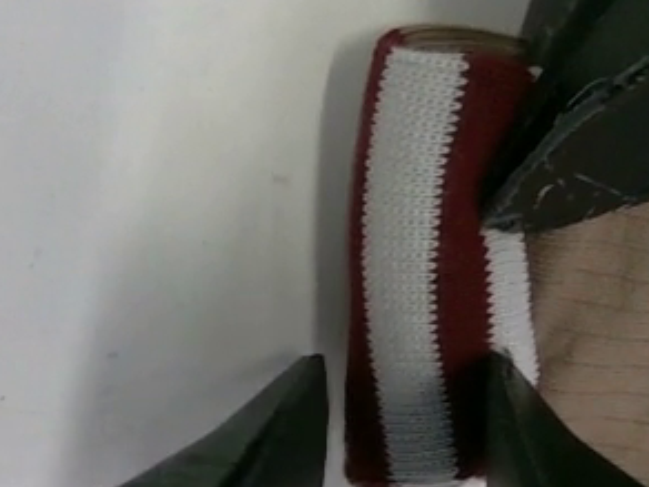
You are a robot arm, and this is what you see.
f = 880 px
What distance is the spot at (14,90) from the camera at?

13.7 cm.

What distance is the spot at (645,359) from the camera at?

16.6 cm.

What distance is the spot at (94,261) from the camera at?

14.7 cm.

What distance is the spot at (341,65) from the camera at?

14.1 cm.

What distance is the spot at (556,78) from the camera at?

12.1 cm.

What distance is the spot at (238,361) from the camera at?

15.6 cm.

